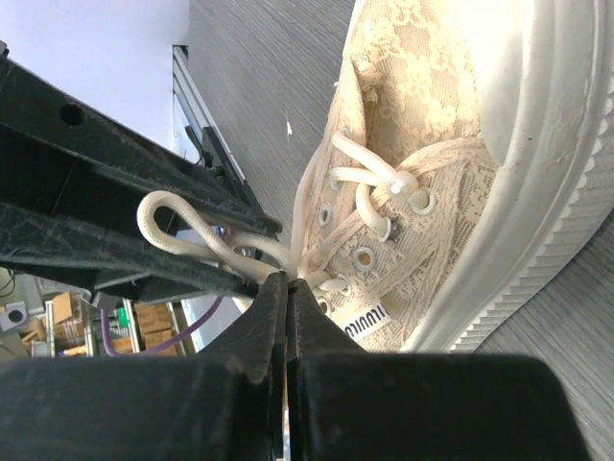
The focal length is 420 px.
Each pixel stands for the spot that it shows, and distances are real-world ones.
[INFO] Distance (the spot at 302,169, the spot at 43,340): 4.068m
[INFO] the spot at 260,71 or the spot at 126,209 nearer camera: the spot at 126,209
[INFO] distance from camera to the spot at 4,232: 0.132m
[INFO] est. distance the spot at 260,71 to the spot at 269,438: 0.333m
